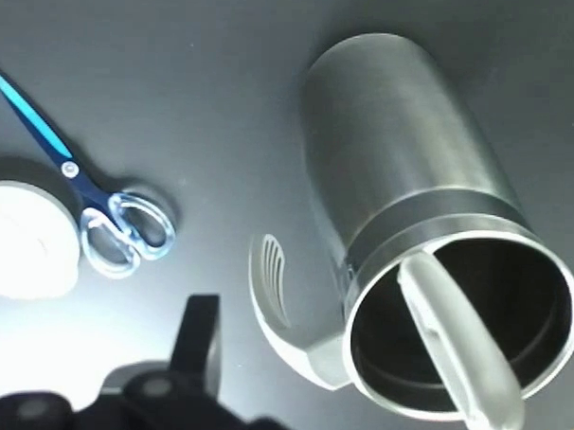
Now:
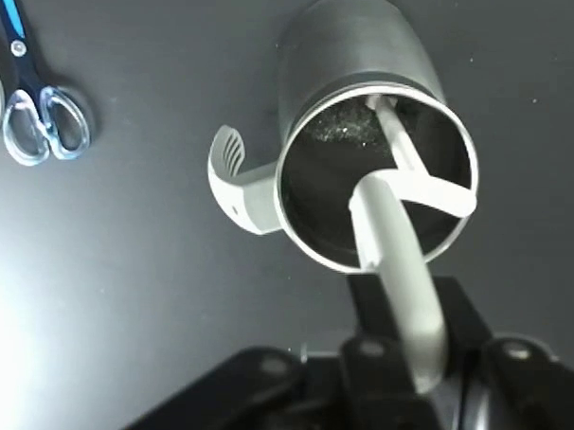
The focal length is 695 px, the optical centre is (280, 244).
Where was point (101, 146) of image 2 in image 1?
[188, 231]
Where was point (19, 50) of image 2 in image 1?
[71, 171]
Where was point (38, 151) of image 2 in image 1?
[126, 259]
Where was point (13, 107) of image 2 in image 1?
[87, 227]
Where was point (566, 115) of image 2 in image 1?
out of view
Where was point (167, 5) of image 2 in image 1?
[202, 67]
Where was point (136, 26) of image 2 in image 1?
[179, 101]
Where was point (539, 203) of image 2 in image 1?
out of view
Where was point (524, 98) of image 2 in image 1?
out of view
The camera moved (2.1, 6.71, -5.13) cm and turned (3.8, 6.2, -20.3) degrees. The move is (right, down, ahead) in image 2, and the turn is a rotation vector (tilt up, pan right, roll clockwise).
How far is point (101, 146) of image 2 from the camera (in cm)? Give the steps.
In image 1: (188, 231)
Lens distortion: small
Corrected for the turn = (188, 231) rotated by (-3.8, -6.2, 20.3) degrees = (114, 231)
Parallax in y = 231 − 146 = 85 px
Pixels from centre = 231 − 244 = -13 px
Depth = (focal length × move down − pixels from centre × move ahead) ÷ parallax = (695 × 6.71 − (-13) × (-5.13)) ÷ 85 = (4663.45 − 66.69) ÷ 85 = 4596.76 ÷ 85 = 54.1 cm
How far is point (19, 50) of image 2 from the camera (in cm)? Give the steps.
In image 1: (71, 171)
Lens distortion: small
Corrected for the turn = (71, 171) rotated by (-3.8, -6.2, 20.3) degrees = (22, 131)
Parallax in y = 131 − 50 = 81 px
Pixels from centre = 131 − 244 = -113 px
Depth = (focal length × move down − pixels from centre × move ahead) ÷ parallax = (695 × 6.71 − (-113) × (-5.13)) ÷ 81 = (4663.45 − 579.69) ÷ 81 = 4083.76 ÷ 81 = 50.4 cm
